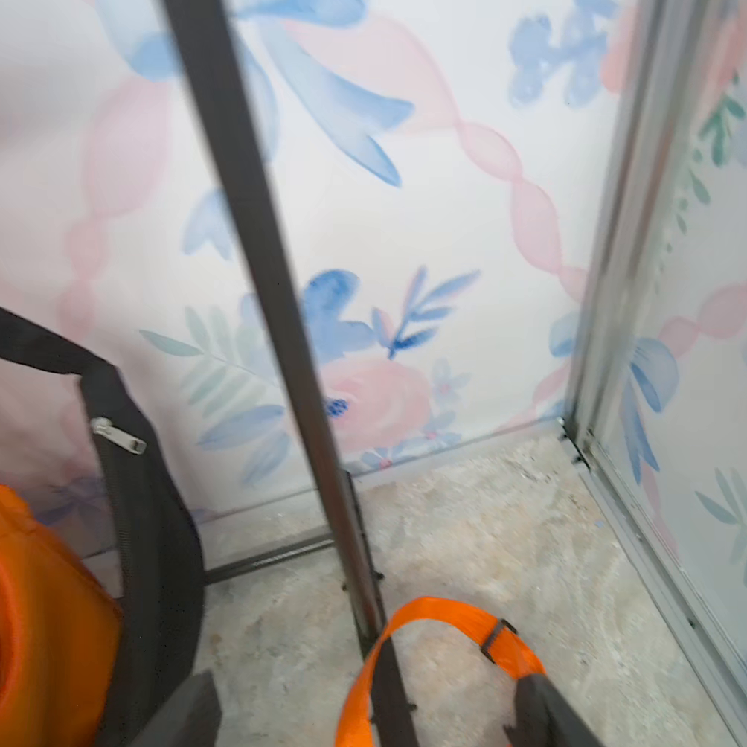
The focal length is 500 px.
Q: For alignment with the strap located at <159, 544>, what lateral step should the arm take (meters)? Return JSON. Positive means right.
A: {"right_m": -0.158}
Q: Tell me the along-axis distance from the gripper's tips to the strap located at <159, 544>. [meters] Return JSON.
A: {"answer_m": 0.224}
